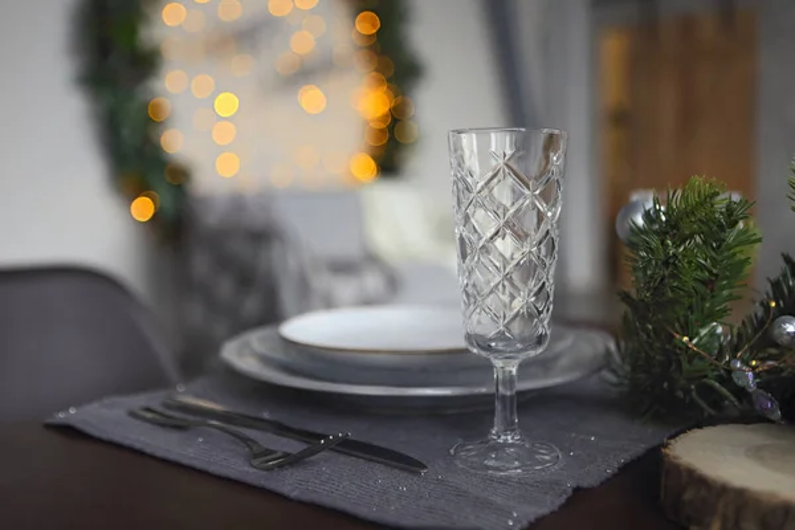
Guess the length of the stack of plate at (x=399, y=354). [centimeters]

Probably 27.8 centimeters.

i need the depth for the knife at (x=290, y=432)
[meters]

The camera is 0.816 meters from the knife at (x=290, y=432).

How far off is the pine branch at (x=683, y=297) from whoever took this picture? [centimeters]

80.1 centimeters or so.

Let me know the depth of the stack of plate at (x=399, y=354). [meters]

I'd estimate 0.857 meters.

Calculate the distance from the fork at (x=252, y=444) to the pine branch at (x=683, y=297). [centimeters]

I get 29.3 centimeters.

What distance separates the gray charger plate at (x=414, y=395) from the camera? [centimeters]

Maybe 83.3 centimeters.

